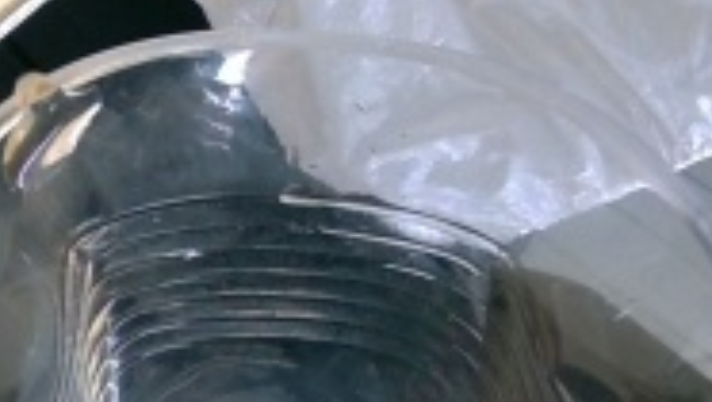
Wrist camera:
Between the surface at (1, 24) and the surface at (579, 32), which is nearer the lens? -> It's the surface at (1, 24).
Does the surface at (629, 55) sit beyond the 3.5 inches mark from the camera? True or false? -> True
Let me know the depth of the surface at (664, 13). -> It's roughly 6.9 inches from the lens.
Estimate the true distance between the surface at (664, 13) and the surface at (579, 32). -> Approximately 0.6 inches.
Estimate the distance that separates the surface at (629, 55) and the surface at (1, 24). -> Best guess: 4.9 inches.
